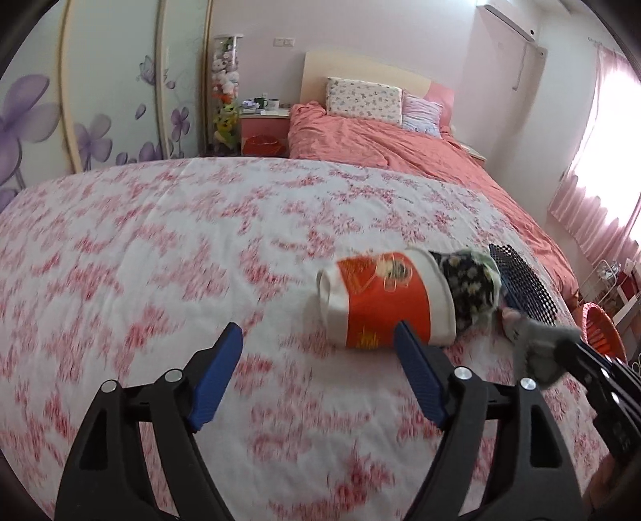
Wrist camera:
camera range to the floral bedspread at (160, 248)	197 millimetres.
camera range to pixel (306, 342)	160 millimetres.
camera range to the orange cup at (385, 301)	145 millimetres.
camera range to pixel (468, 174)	1336 millimetres.
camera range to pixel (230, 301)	173 millimetres.
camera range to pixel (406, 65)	1678 millimetres.
